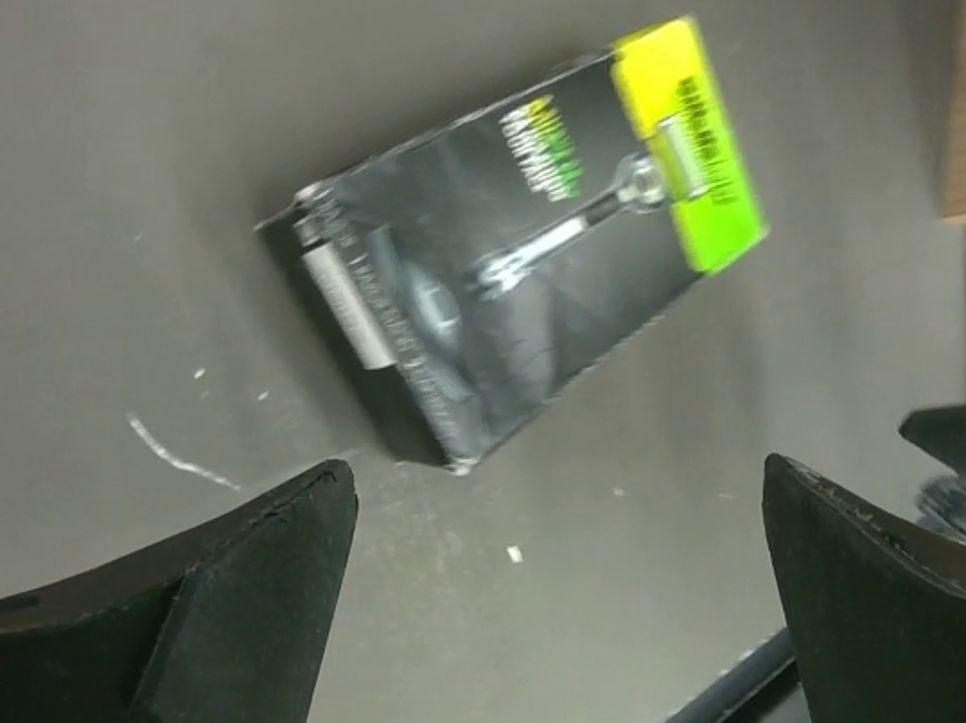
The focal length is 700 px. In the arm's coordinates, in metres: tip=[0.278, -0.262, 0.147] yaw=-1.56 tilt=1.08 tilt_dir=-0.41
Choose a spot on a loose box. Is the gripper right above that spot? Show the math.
Loose box: pixel (507, 241)
Going straight down, the gripper lands at: (341, 456)
Offset right in the image: about 0.036 m
Offset up in the image: about 0.072 m
Image right, in the arm's axes = (cos(yaw), sin(yaw)) = (cos(-1.56), sin(-1.56)) = (0.011, -1.000)
Image up, in the arm's axes = (-sin(yaw), cos(yaw)) = (1.000, 0.011)
Move = offset right * image right + offset up * image up = 0.036 * (0.011, -1.000) + 0.072 * (1.000, 0.011) = (0.072, -0.035) m
New position = tip + move = (0.278, -0.262) + (0.072, -0.035) = (0.350, -0.297) m
Length of the move = sqrt(0.072^2 + (-0.035)^2) = 0.080 m
Lined up (within 0.02 m)? 0.080 >= 0.02, so no
